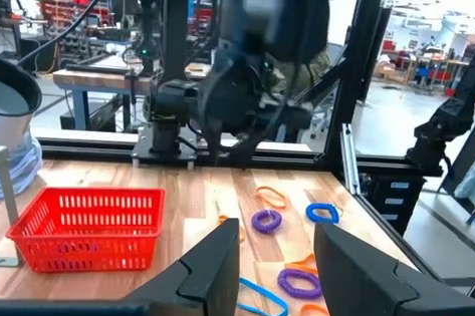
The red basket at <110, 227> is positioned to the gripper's left.
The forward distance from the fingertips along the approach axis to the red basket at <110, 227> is 30 centimeters.
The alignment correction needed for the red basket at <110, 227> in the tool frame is 20 centimeters left and 15 centimeters down.
